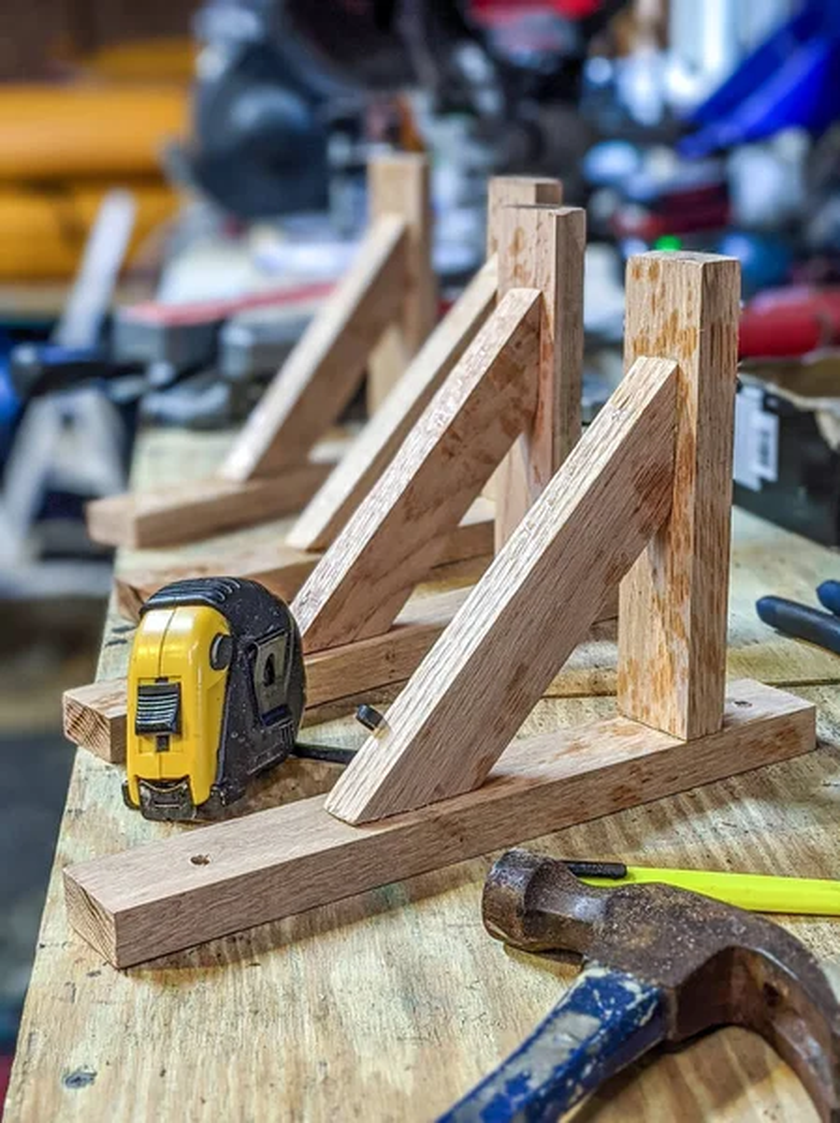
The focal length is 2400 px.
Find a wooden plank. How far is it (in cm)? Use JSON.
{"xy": [406, 845], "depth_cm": 73.3}
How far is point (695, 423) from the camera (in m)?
0.762
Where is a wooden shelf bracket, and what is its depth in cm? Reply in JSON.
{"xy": [515, 650], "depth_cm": 75.2}
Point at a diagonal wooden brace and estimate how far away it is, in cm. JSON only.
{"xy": [526, 611], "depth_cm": 75.1}
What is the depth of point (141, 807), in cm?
75.9
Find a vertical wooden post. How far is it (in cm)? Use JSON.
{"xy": [700, 496], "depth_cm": 77.0}
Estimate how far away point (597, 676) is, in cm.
87.9
